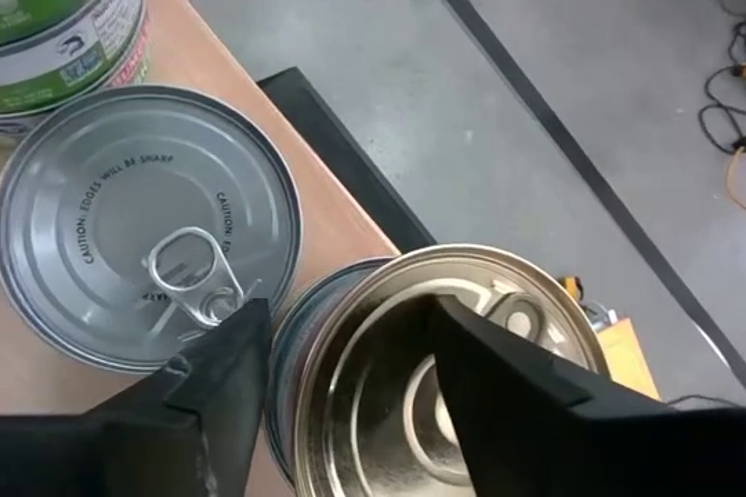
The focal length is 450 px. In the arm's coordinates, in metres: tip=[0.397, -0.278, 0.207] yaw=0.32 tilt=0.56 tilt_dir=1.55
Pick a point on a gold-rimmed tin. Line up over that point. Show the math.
Gold-rimmed tin: at (427, 362)
Spot straight below the gripper: (361, 321)
Offset right in the image ≈ 0.013 m
Offset up in the image ≈ -0.009 m
Image right, in the arm's axes = (cos(yaw), sin(yaw)) = (cos(0.32), sin(0.32)) = (0.949, 0.315)
Image up, in the arm's axes = (-sin(yaw), cos(yaw)) = (-0.315, 0.949)
Move = offset right × image right + offset up × image up = 0.013 × (0.949, 0.315) + (-0.009) × (-0.315, 0.949) = (0.015, -0.004) m
New position = tip + move = (0.397, -0.278) + (0.015, -0.004) = (0.412, -0.282) m
Distance to move = √(0.015² + (-0.004)²) = 0.016 m
Already lined up (within 0.02 m)? 0.016 < 0.02, so yes
